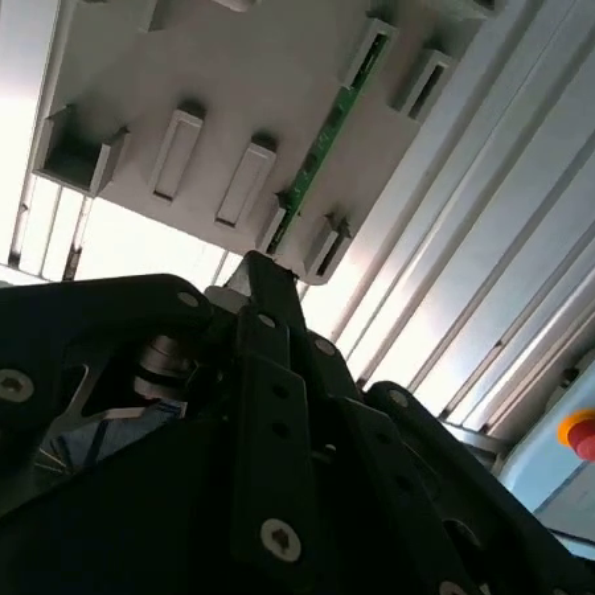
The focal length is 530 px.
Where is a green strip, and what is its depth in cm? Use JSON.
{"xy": [292, 197], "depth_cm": 32.2}
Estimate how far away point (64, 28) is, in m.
0.296
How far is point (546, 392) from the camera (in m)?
0.410
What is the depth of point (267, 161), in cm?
31.3
